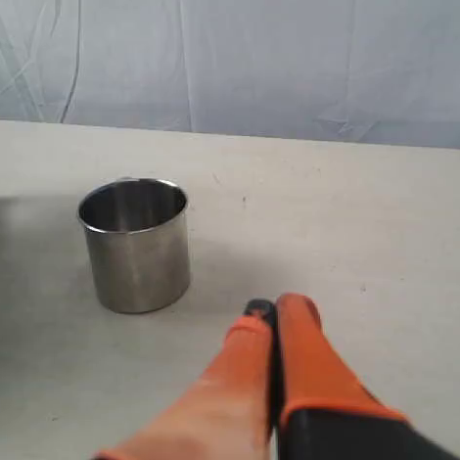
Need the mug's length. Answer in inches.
The maximum extent of the mug is roughly 4.6 in.
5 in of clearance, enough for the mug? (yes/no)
Yes.
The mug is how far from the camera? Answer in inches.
The distance from the camera to the mug is 14.1 in.
